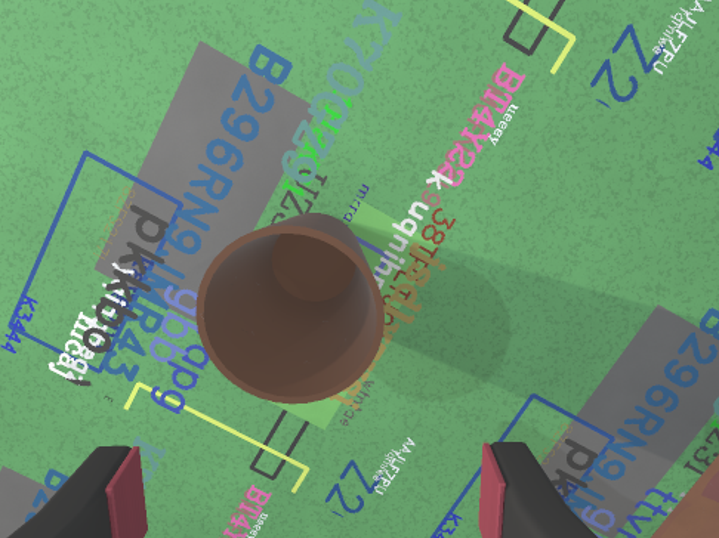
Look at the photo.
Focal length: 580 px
**Figure out whether point (256, 107) or point (394, 433) is nearer the camera.**
Point (256, 107).

**I'd like the distance from the camera to the cup at pixel (292, 311). Answer in cm.**
29.2 centimetres.

**What depth does the camera see point (197, 448) at? Answer in cm.**
33.8 centimetres.

